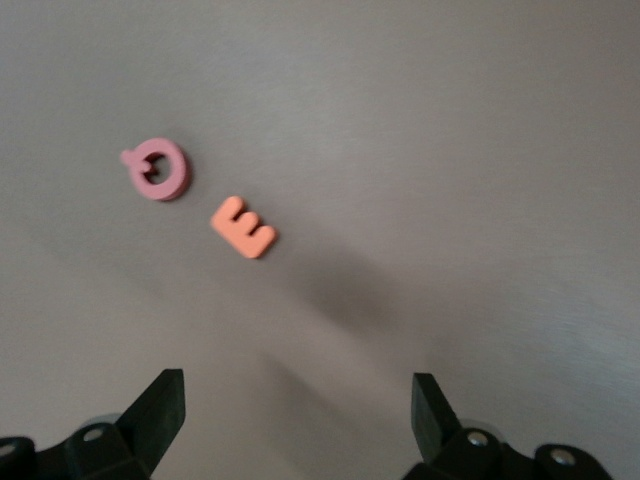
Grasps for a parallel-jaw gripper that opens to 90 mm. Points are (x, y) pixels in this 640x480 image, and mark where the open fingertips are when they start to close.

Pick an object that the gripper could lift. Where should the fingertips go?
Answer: [[221, 257], [270, 198]]

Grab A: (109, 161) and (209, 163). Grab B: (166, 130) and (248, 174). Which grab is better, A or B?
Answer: A

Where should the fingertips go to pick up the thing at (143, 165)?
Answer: [[153, 217], [170, 121]]

